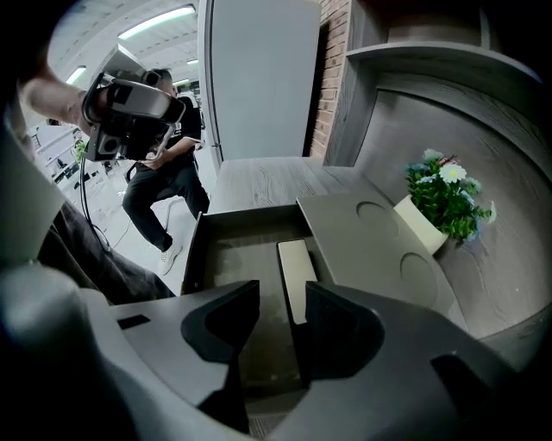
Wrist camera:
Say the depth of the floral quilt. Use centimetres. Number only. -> Not in view
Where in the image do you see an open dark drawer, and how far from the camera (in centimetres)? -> 227,257, 17.2 centimeters
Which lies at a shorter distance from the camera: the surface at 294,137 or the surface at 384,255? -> surface at 384,255
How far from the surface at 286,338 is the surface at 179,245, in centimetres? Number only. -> 115.1
